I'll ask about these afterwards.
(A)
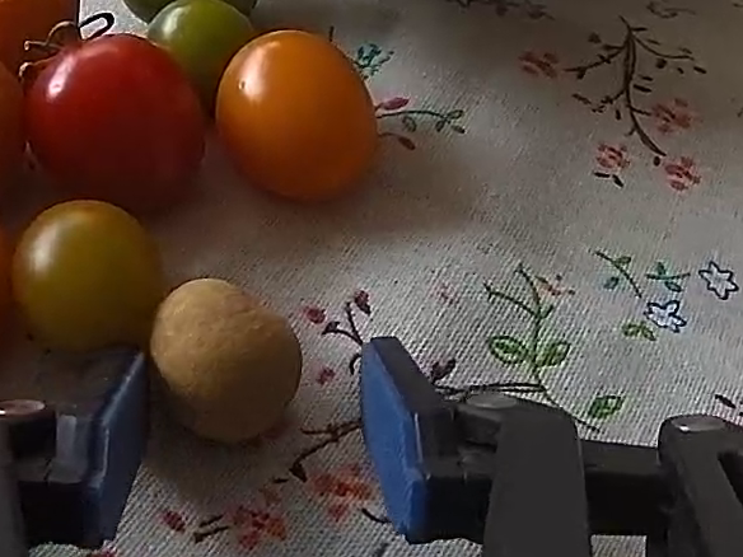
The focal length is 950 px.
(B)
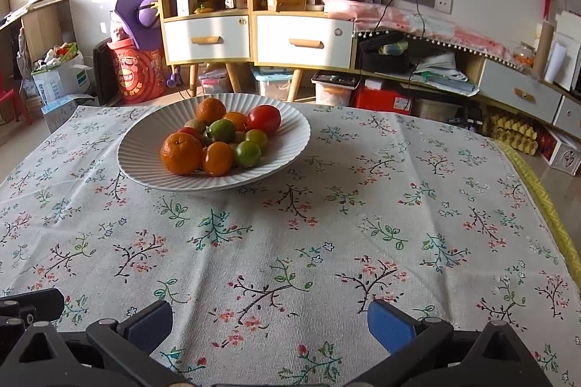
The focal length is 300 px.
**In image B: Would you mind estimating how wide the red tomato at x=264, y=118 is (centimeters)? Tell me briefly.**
Roughly 3.5 centimetres.

